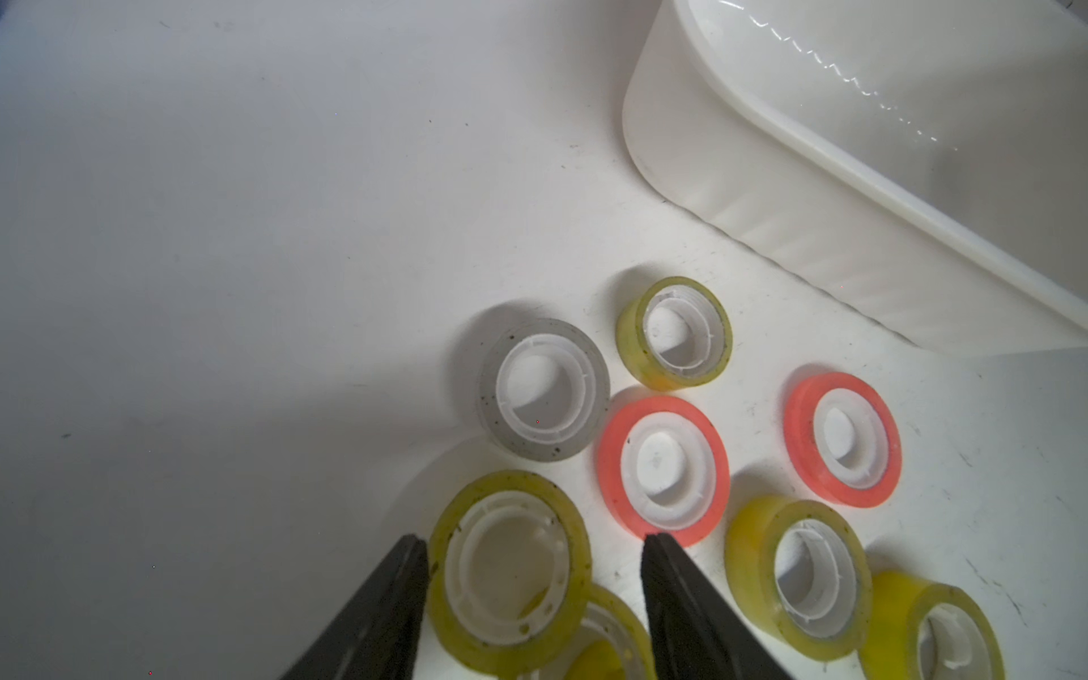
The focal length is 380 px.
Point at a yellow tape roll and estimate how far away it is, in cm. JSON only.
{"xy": [814, 612], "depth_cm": 14.2}
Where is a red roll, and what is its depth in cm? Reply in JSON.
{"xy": [855, 477], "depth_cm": 16.6}
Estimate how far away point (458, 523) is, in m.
0.114
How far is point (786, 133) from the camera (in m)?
0.119
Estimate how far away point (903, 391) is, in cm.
18.9
